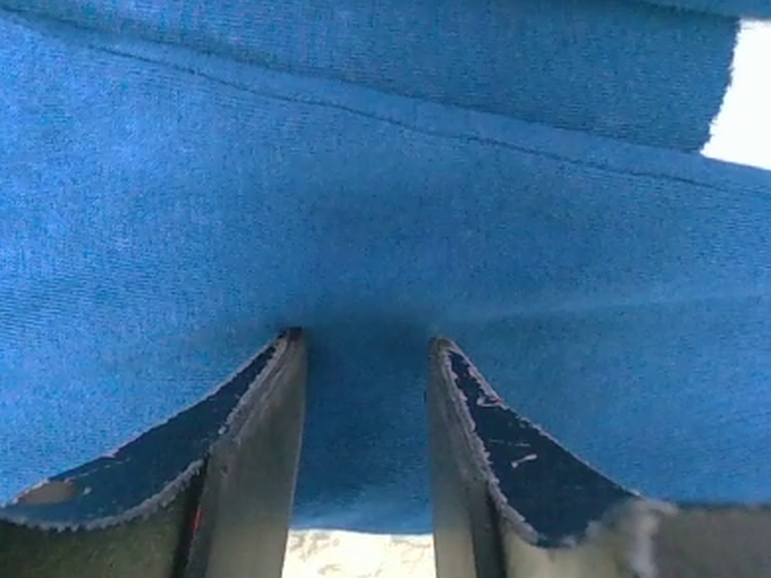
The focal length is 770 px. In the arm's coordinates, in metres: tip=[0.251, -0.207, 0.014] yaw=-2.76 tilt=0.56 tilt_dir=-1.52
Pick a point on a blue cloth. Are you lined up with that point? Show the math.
Blue cloth: at (152, 77)
Where the gripper would land: (359, 344)
Offset right in the picture ≈ -0.035 m
Offset up in the picture ≈ 0.053 m
Picture right, in the arm's axes = (cos(yaw), sin(yaw)) = (cos(-2.76), sin(-2.76)) = (-0.928, -0.372)
Picture up, in the arm's axes = (-sin(yaw), cos(yaw)) = (0.372, -0.928)
Move = offset right × picture right + offset up × picture up = -0.035 × (-0.928, -0.372) + 0.053 × (0.372, -0.928) = (0.052, -0.036) m
Target = tip + move = (0.251, -0.207) + (0.052, -0.036) = (0.303, -0.243) m
Length of the move = √(0.052² + (-0.036)²) = 0.063 m
Lined up (within 0.02 m)? 0.063 ≥ 0.02, so no
